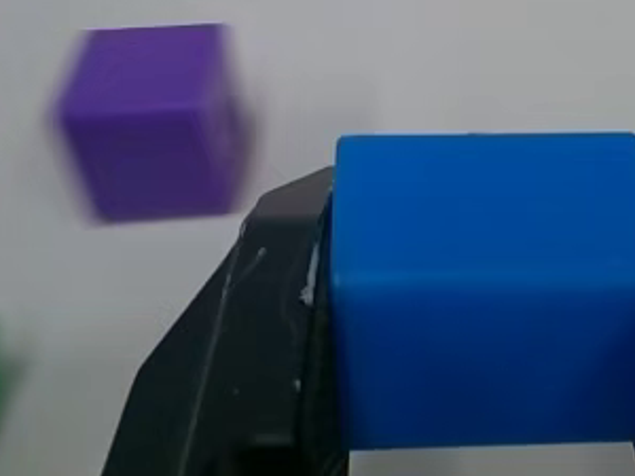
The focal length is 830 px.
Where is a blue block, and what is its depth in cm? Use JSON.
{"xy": [492, 280], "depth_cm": 6.7}
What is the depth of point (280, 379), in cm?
5.9
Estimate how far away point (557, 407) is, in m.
0.073
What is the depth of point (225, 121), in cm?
16.3
